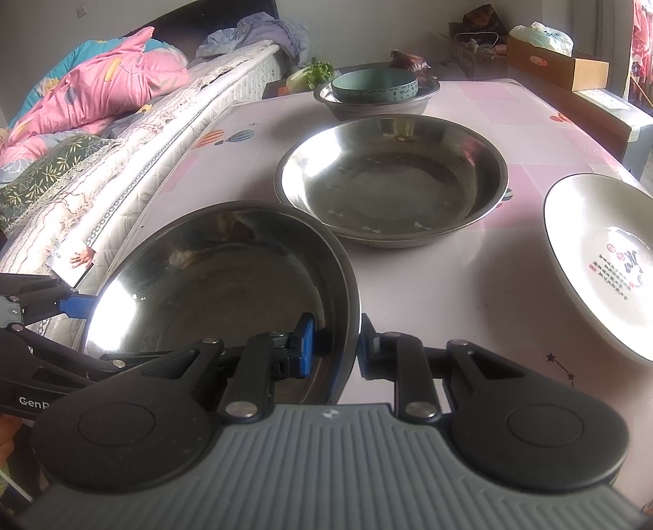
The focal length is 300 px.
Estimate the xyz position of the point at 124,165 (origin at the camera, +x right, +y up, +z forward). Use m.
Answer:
(-0.332, 0.137, 0.399)

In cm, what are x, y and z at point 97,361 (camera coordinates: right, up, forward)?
(-11.3, -5.5, 10.9)

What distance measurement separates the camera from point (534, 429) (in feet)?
0.137

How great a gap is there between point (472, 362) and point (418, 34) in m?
2.018

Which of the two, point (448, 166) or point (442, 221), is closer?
point (442, 221)

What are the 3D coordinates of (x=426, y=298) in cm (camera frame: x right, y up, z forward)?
(6.1, -3.1, 18.6)

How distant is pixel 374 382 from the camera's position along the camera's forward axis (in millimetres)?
153

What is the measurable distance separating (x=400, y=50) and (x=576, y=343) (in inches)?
76.55

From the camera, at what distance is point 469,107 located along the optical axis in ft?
1.271

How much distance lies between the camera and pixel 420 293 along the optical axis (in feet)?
0.622

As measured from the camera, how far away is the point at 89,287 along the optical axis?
303 mm

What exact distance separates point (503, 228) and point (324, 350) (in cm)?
17.5

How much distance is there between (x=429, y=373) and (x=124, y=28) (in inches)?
97.45

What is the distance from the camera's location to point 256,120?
0.468m

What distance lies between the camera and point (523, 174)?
0.849 ft

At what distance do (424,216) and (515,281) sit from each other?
8.9 cm

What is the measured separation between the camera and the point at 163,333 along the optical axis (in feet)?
0.578

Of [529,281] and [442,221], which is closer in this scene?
[529,281]

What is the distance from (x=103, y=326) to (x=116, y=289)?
28 mm

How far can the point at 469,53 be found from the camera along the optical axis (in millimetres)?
1265

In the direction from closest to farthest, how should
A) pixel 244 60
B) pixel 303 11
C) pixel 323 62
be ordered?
1. pixel 323 62
2. pixel 244 60
3. pixel 303 11

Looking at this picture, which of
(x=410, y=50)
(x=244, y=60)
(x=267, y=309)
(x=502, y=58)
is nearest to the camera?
(x=267, y=309)

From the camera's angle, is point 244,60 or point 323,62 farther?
point 244,60
